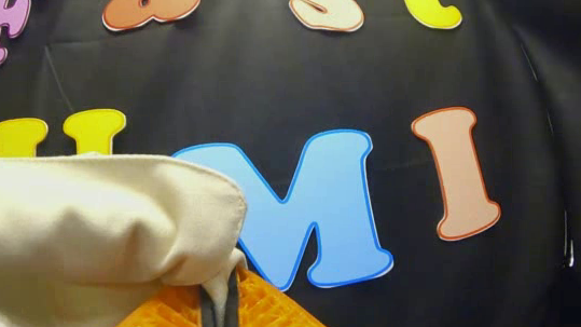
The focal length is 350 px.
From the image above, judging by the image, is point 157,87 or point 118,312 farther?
point 157,87

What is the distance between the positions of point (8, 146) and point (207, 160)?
42.5 cm

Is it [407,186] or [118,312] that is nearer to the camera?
[118,312]

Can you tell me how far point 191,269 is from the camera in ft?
0.39

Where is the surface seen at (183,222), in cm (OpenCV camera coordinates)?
(-3.8, 2.6, 12.2)

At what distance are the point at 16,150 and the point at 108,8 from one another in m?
0.42

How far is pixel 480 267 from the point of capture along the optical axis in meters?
0.59

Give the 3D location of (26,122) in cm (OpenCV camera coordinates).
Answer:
(-52.5, -7.7, 53.9)

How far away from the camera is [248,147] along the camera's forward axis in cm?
57.5

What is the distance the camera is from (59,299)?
126 mm

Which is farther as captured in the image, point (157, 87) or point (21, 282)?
point (157, 87)

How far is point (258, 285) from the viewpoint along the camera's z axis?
0.13 m

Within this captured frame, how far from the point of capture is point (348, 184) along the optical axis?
57.5 centimetres

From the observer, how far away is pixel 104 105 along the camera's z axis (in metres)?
0.57

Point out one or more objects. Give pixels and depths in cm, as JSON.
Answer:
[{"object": "shirt", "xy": [14, 227], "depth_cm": 10.8}]

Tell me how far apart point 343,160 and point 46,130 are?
562mm

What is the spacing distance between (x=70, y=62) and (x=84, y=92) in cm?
10.0

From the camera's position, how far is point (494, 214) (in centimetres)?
62.0
